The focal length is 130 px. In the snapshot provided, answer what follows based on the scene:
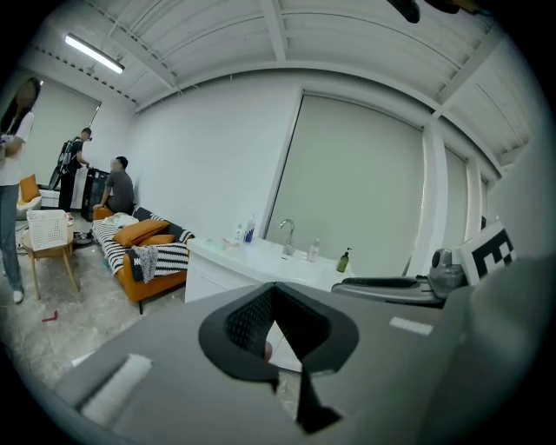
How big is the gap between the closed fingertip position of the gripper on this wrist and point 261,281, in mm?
497

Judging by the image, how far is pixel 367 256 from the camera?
1.065 meters

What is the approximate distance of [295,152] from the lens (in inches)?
47.79

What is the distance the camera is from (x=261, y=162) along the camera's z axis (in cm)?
110.8

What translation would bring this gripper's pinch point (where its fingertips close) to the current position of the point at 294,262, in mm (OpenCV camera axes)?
(127, 233, 726)

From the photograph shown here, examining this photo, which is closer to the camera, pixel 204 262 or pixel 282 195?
pixel 204 262

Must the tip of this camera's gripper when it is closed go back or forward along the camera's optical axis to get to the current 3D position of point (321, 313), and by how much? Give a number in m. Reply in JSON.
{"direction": "back", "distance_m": 0.054}

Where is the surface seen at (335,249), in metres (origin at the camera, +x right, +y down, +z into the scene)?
(0.561, 0.278, 1.122)

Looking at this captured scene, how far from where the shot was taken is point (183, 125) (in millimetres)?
1379

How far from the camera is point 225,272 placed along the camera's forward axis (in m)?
0.606

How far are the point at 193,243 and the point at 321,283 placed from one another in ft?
2.225

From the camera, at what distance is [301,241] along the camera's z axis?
118.0 centimetres

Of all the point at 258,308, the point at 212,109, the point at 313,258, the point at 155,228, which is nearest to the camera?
the point at 258,308

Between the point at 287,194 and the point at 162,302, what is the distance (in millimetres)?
1586

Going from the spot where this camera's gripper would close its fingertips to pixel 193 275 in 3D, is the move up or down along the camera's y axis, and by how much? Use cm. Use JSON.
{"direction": "down", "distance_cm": 26.9}

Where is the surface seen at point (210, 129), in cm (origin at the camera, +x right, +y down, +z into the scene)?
(-74.0, -104.3, 126.3)

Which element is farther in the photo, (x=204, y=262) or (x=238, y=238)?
(x=238, y=238)

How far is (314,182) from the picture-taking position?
46.18 inches

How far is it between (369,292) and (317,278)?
0.615 m

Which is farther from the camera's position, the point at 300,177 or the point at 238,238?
the point at 300,177

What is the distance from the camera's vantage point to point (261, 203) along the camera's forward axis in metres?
1.091

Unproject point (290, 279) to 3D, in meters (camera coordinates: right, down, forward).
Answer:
(0.070, 0.262, 0.542)

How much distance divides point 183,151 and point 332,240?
196.3cm

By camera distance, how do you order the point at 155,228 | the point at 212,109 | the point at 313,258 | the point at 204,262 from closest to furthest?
the point at 204,262 → the point at 313,258 → the point at 155,228 → the point at 212,109

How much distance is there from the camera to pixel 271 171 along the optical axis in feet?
3.562

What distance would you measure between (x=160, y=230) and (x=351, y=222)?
1922mm

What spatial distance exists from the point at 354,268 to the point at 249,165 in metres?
1.365
